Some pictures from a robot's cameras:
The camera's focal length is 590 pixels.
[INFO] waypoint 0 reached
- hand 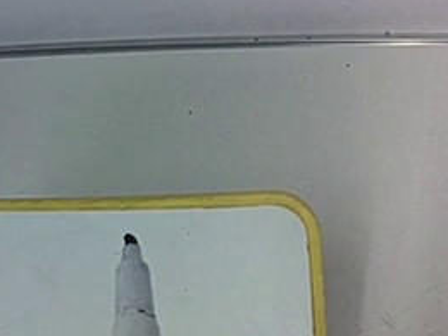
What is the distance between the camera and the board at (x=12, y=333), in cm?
Roughly 33.1 centimetres from the viewpoint.

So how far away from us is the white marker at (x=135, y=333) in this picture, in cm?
It's about 10.9 centimetres away.

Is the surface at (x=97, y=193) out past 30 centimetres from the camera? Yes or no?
yes

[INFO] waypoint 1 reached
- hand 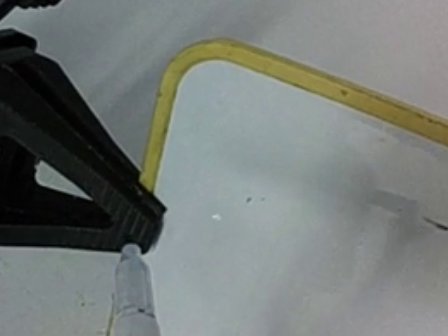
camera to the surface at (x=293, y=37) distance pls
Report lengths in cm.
Around 43.6 centimetres.

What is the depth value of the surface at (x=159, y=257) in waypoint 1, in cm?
It's about 21.7 centimetres away.

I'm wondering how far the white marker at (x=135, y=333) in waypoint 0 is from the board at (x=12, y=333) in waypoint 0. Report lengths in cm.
That's roughly 25.6 centimetres.

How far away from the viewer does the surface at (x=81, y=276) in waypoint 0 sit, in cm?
30.6 centimetres or so.

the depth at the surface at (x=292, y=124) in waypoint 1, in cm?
I'd estimate 17.5 centimetres.

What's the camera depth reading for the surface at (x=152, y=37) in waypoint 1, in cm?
Around 44.1 centimetres.

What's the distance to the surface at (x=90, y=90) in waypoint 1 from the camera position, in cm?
Depth: 41.9 centimetres.

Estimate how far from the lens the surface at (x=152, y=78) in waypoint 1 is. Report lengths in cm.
Maybe 42.0 centimetres.

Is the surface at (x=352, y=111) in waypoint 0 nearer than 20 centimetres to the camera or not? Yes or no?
no

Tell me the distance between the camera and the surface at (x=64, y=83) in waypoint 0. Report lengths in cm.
Maybe 69.1 centimetres.

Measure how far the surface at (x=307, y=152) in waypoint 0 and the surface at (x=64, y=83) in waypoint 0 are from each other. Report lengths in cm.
roughly 31.9 centimetres

